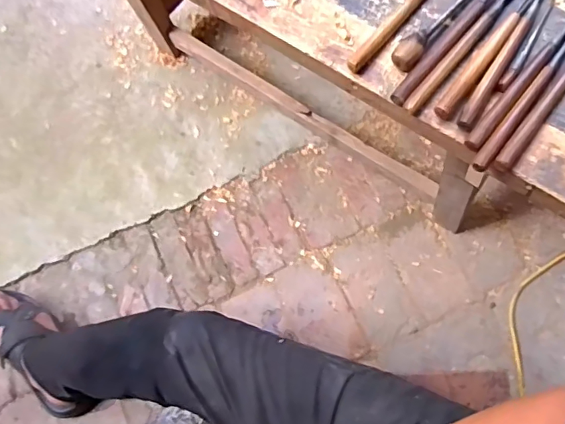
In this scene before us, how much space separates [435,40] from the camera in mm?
557

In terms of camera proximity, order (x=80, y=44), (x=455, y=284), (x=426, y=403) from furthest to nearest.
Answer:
(x=80, y=44) > (x=455, y=284) > (x=426, y=403)

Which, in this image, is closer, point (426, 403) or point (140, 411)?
point (426, 403)

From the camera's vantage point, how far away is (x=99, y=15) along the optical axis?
135.9cm

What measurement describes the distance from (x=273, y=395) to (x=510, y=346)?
1.728 feet

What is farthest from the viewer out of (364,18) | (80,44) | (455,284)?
(80,44)

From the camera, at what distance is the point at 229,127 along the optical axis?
3.805 ft

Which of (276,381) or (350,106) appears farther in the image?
(350,106)

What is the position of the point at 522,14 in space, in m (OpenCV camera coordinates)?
(0.285, -0.233, 0.557)

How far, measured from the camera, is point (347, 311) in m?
0.947

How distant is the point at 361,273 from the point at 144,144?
0.573 meters

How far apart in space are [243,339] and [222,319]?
0.045 metres

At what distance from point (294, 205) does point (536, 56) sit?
0.606 metres

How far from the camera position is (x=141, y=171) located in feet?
3.819

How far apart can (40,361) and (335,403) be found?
63.4cm

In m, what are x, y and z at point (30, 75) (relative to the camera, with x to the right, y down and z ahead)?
(-0.587, -0.317, 1.319)

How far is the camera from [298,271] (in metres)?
1.006

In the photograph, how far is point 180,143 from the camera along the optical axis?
3.807 feet

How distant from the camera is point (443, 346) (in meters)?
0.888

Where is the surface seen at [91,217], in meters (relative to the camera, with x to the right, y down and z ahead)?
(-0.404, 0.019, 1.151)

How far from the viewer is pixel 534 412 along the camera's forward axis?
0.363 meters

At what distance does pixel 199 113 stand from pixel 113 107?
20.1 cm

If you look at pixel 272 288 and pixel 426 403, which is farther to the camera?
pixel 272 288
